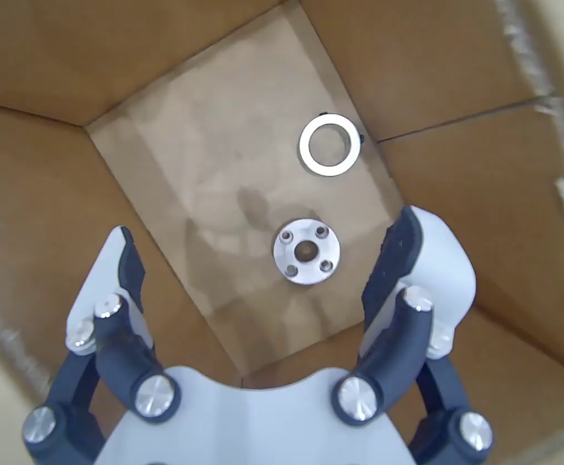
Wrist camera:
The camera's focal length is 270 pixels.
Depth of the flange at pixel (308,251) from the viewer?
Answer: The distance between the lens and the flange at pixel (308,251) is 23.7 centimetres.
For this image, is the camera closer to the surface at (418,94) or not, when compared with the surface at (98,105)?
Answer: Yes
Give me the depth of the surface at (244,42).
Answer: The distance from the camera to the surface at (244,42) is 21.0 centimetres.
